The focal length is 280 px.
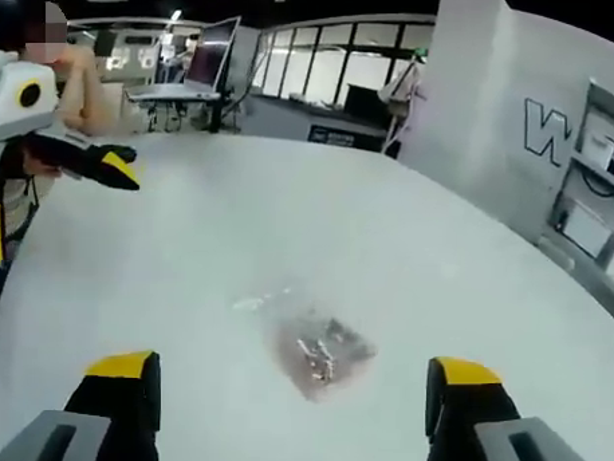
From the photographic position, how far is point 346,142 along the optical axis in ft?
8.48

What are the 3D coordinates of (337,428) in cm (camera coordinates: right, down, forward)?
(2.5, 14.5, 17.1)

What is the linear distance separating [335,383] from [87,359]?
200mm

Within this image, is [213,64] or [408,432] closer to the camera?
[408,432]

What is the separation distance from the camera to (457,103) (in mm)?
2133

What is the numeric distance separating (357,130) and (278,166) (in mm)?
2150

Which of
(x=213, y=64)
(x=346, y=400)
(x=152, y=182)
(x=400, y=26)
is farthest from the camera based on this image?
(x=400, y=26)

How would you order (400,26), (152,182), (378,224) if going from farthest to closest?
(400,26) → (378,224) → (152,182)

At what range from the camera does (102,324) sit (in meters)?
0.18

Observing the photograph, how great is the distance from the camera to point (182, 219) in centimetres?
36.3

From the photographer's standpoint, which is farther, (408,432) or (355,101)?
(355,101)

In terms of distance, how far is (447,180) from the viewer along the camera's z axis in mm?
2356

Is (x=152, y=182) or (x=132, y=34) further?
(x=132, y=34)

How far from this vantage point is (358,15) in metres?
3.35

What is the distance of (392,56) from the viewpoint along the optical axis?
322.6 cm

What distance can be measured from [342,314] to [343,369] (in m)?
0.07

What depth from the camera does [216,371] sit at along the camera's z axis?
0.620 feet

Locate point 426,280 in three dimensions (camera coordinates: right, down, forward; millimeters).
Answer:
(176, 73, 385)

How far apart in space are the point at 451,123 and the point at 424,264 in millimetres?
2370

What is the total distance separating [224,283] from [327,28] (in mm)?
5206

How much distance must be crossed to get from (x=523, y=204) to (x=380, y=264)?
2164mm

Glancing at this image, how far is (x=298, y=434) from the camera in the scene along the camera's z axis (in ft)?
0.53

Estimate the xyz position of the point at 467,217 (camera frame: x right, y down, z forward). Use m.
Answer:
(0.486, -0.037, 0.759)
